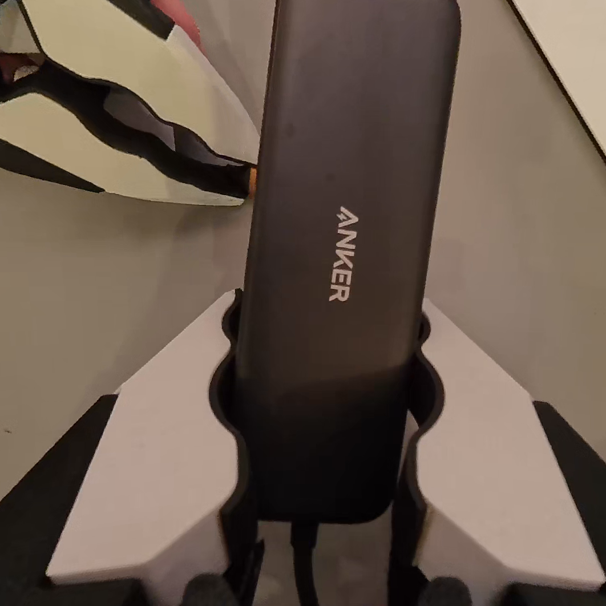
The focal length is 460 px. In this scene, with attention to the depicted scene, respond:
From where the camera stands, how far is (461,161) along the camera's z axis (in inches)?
7.76

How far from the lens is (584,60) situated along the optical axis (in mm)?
192

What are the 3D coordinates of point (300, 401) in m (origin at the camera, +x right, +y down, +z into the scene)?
(0.000, 0.022, 0.099)

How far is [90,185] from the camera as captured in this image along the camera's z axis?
19.7cm

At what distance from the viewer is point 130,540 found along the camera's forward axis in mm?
64

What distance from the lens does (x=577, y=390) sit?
0.541 ft

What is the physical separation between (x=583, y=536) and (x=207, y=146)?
0.562ft

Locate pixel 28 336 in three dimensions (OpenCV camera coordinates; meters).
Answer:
(-0.126, 0.018, 0.219)

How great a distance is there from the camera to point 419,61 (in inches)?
3.95

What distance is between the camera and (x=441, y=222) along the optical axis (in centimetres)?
19.2

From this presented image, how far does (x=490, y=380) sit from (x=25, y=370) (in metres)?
0.206

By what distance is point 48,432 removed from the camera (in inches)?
8.06

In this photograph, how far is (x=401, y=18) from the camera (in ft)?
0.327

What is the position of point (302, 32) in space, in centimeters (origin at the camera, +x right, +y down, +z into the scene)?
(0.0, -5.3, 9.8)
